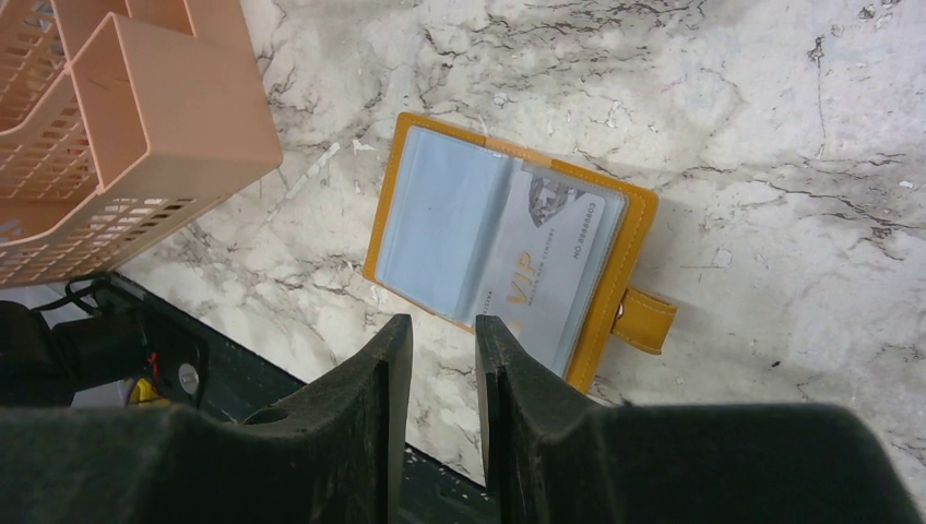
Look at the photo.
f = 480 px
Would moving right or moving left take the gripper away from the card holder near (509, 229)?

left

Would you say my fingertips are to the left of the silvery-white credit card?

yes

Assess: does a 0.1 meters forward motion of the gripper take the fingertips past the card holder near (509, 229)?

yes

